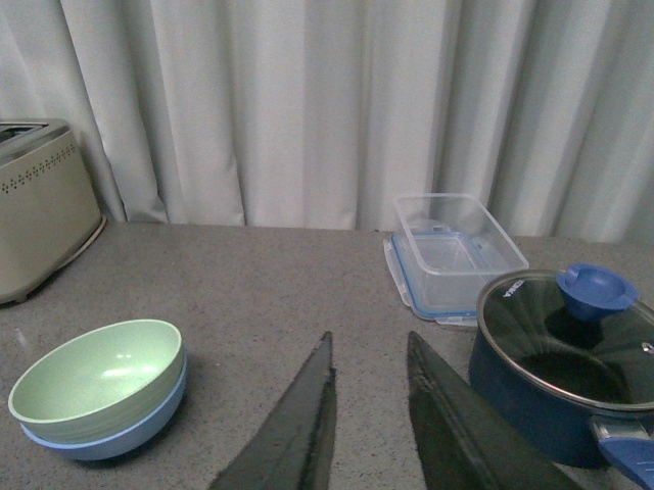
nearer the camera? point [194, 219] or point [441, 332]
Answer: point [441, 332]
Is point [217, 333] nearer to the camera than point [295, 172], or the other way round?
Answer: point [217, 333]
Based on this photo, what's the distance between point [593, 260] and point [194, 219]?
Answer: approximately 25.6 in
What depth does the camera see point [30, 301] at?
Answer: approximately 21.5 in
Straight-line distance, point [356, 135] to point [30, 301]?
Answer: approximately 20.2 in
